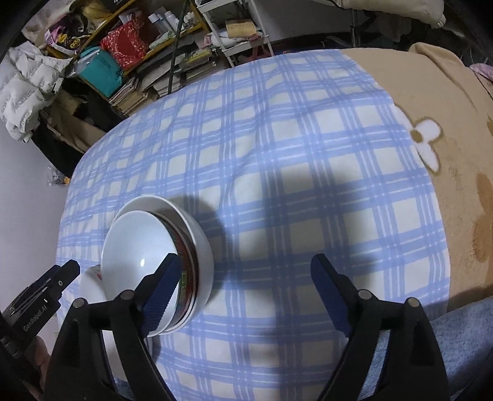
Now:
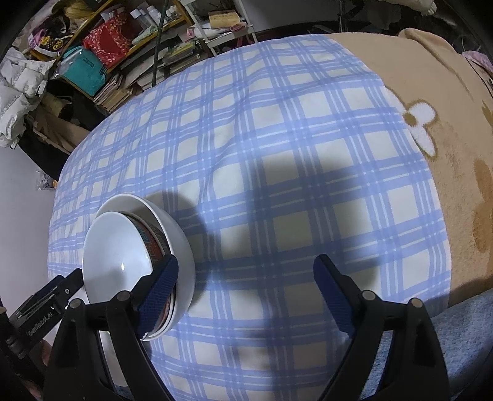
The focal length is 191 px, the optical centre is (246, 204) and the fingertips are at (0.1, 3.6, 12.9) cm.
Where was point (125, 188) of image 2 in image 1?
[145, 190]
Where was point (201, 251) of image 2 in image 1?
[220, 253]
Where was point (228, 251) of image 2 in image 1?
[246, 253]
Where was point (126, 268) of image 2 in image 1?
[145, 264]
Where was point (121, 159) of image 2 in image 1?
[141, 162]
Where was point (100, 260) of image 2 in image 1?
[120, 257]
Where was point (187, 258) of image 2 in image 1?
[208, 258]
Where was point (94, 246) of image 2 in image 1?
[115, 244]
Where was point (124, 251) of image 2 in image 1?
[148, 249]
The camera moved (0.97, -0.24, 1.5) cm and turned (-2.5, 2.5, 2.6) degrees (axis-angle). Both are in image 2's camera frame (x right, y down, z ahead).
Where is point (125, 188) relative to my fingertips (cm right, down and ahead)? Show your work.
Same point in image 1: (145, 190)
Lens distortion: too large to triangulate
Estimated depth ≈ 22.2 cm
Right of the camera ≈ -16.4 cm
Down from the camera ≈ -2.1 cm
From the fingertips = (right, down, depth) - fingertips = (-16.4, -2.1, 22.2) - (0.1, 3.6, 12.9) = (-16.5, -5.7, 9.3) cm
Between the fingers? no
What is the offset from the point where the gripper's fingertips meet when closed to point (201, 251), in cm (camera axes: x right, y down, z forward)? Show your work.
Same point in image 1: (220, 253)
Lens distortion: small
Without the rotation = (220, 253) rotated by (2.5, -2.5, -2.6) degrees = (214, 246)
Disparity in x = 214 - 201 = 13 px
Pixels from centre = 214 - 246 = -32 px
Depth = (focal length × move right - pixels from centre × move ahead) / disparity = (191 × 0.97 - (-32) × 1.5) / 13 = (185.27 - (-48)) / 13 = 233.27 / 13 = 17.9 cm
Right of the camera ≈ -4.4 cm
Down from the camera ≈ 4.6 cm
From the fingertips = (right, down, depth) - fingertips = (-4.4, 4.6, 17.9) - (0.1, 3.6, 12.9) = (-4.5, 1.0, 5.0) cm
Between the fingers? no
